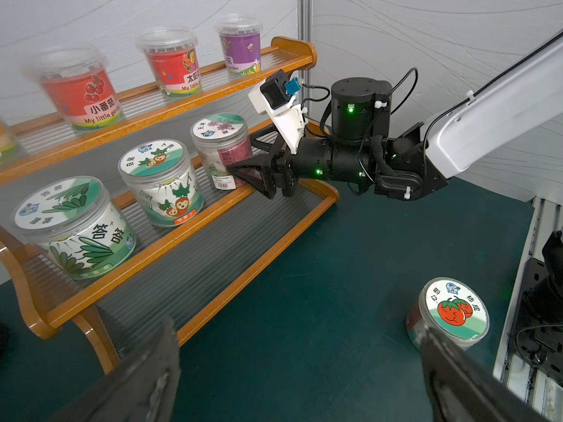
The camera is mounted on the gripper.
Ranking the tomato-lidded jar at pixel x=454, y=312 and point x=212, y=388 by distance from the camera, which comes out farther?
In terms of distance to the camera, between the tomato-lidded jar at pixel x=454, y=312 and point x=212, y=388 the larger belongs to point x=212, y=388.
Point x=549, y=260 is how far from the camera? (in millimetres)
Point x=549, y=260 appears at a camera distance of 335 millimetres.
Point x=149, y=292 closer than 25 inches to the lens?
yes
